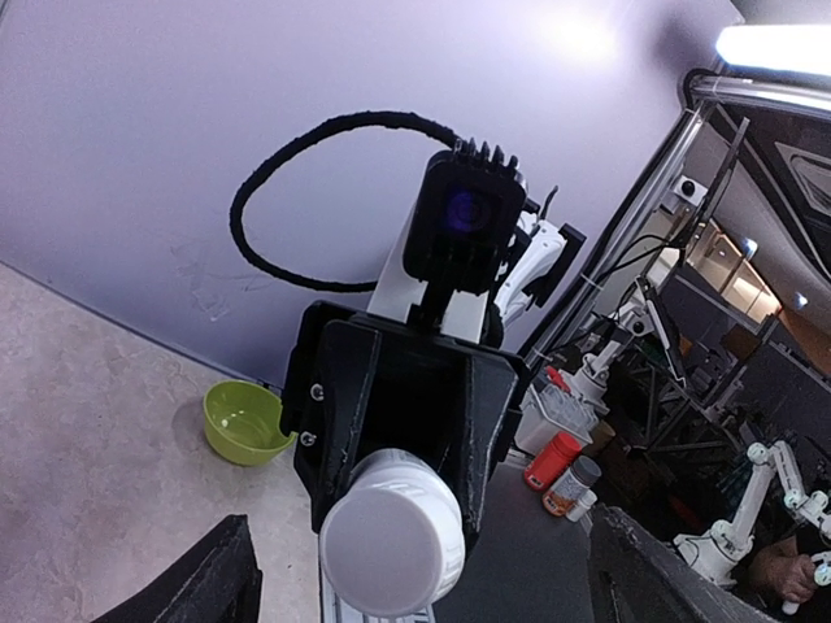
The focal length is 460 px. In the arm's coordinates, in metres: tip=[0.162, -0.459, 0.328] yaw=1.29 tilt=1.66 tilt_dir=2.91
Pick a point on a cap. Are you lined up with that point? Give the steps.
Cap: at (392, 531)
Where the gripper would land if lowered vertically: (422, 539)
Gap right in the picture ~ -0.010 m
Gap up in the picture ~ -0.006 m
Picture right, in the arm's axes = (cos(yaw), sin(yaw)) = (cos(1.29), sin(1.29)) = (0.277, 0.961)
Picture up, in the arm's axes = (-sin(yaw), cos(yaw)) = (-0.961, 0.277)
Move = gap right * picture right + gap up * picture up = -0.010 * (0.277, 0.961) + (-0.006) * (-0.961, 0.277) = (0.003, -0.011) m
New position = tip + move = (0.162, -0.459) + (0.003, -0.011) = (0.165, -0.470) m
Length of the move = sqrt(0.003**2 + (-0.011)**2) = 0.011 m
Lined up (within 0.02 m)? 0.011 < 0.02, so yes
